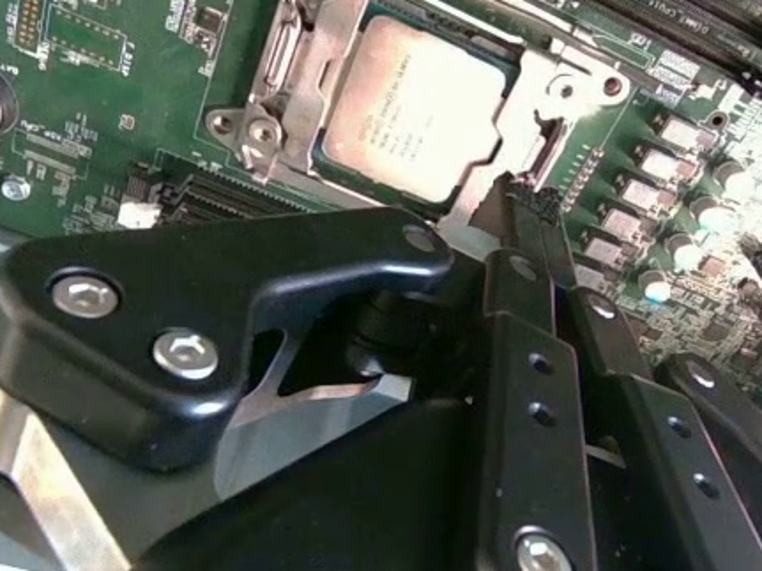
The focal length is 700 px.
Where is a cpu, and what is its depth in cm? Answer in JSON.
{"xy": [412, 114], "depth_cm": 18.7}
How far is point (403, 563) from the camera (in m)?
0.07
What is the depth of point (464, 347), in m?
0.11
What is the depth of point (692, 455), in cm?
8.7
